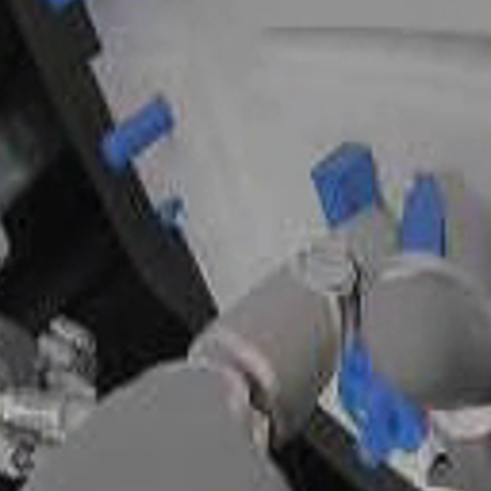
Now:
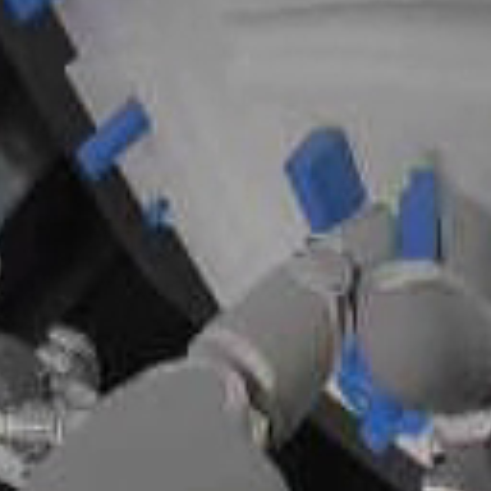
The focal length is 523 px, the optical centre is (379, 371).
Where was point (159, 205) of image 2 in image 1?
[171, 204]
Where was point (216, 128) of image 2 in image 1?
[241, 134]
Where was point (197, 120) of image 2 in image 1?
[222, 125]
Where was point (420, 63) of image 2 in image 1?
[447, 90]
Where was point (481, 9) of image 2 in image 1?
out of view
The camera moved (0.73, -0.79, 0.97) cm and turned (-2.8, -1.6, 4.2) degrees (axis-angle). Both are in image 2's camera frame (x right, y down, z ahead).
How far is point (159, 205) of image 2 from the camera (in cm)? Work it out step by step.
Match in image 1: (171, 204)
Lens distortion: too large to triangulate
Depth ≈ 29.5 cm
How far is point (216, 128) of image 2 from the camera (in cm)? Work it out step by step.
Match in image 1: (241, 134)
Lens distortion: too large to triangulate
Depth ≈ 21.1 cm
